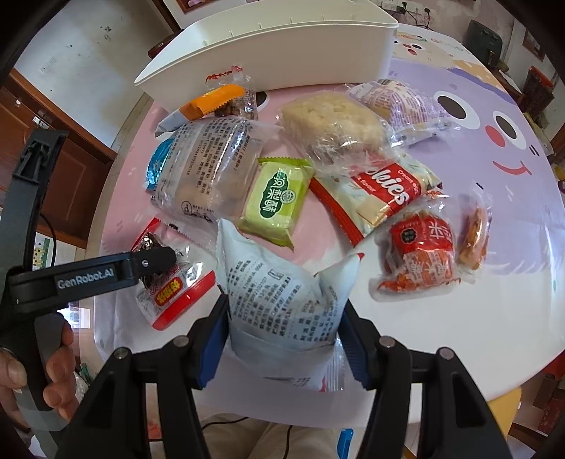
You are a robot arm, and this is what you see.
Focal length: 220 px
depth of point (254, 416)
0.131 m
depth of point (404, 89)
0.125 m
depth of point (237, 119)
0.148 m
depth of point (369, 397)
0.118 m
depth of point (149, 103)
1.569 m
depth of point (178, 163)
0.152 m
